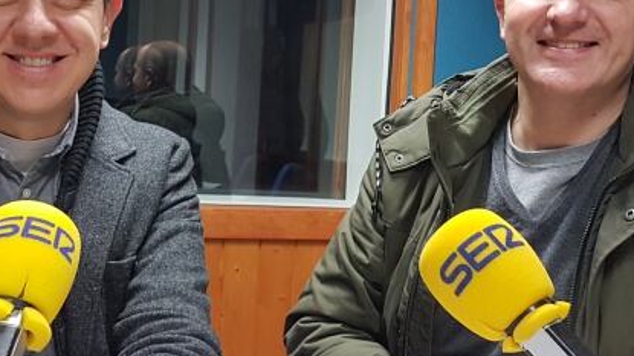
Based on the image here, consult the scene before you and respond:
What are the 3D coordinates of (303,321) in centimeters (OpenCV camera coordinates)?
(-2, 24, 163)

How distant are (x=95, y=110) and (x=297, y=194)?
1394 mm

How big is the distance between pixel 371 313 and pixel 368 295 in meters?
0.03

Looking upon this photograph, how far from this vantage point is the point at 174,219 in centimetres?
147

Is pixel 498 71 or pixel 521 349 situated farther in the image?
pixel 498 71

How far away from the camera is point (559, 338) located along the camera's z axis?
76cm

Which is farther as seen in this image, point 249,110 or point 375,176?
point 249,110

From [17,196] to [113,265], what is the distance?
18cm

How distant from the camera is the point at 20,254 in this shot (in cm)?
80

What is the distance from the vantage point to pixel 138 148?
58.5 inches

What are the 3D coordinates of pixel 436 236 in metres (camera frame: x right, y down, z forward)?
(0.11, 0.05, 0.90)

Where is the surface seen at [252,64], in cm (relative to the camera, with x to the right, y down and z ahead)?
(-19, -33, 286)

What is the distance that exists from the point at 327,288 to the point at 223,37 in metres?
1.34

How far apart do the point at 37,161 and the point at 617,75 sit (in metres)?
0.90

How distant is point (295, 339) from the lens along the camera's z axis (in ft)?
5.31

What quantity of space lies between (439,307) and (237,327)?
1145 mm

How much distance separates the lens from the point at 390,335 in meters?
1.59

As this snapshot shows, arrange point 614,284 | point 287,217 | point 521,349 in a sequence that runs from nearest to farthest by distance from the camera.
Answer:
point 521,349, point 614,284, point 287,217

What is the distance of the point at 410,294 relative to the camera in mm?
1550

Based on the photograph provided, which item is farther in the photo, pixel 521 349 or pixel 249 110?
pixel 249 110

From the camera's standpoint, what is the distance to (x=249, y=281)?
259 cm

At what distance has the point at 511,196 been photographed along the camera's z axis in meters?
1.58

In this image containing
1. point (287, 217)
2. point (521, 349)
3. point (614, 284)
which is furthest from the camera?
point (287, 217)
